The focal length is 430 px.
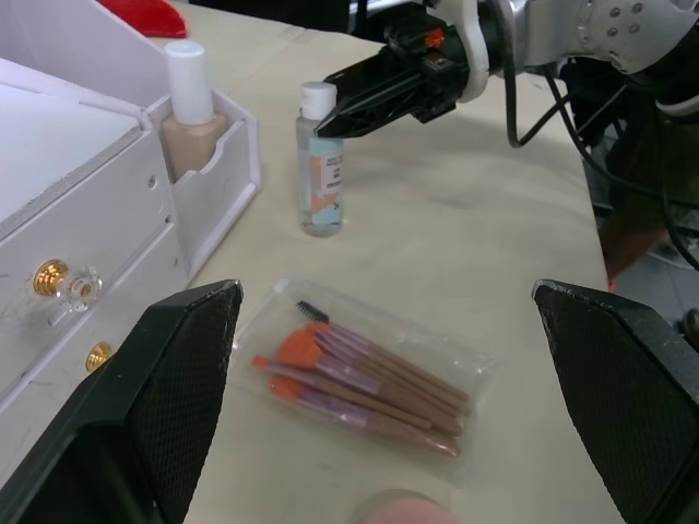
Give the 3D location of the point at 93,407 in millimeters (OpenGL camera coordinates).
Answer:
(-34, -20, -56)

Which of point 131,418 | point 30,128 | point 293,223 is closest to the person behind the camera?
point 131,418

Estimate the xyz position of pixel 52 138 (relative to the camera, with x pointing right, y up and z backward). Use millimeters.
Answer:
(-132, 54, -188)

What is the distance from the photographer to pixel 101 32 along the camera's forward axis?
294 mm

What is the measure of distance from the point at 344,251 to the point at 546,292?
239mm

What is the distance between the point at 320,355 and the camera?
0.258m

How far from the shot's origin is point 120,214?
191 millimetres

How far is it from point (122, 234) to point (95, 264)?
20 mm

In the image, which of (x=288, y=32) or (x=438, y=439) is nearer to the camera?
(x=438, y=439)

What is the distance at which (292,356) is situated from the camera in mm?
254

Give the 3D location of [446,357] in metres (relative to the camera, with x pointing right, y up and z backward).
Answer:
(0.060, -0.061, -0.264)

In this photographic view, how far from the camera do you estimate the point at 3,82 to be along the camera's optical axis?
0.213 meters

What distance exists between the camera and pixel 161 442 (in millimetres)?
62

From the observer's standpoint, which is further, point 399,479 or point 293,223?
point 293,223

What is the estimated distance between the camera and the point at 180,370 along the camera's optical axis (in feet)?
0.223

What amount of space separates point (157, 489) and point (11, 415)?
0.142m

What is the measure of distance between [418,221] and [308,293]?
121 mm

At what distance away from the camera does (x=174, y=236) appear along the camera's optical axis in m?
0.235

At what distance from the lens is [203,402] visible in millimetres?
77

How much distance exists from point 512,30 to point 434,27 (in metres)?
0.052

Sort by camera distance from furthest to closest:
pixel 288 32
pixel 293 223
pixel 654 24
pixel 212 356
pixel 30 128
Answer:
pixel 288 32 → pixel 293 223 → pixel 654 24 → pixel 30 128 → pixel 212 356

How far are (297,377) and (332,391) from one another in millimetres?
22
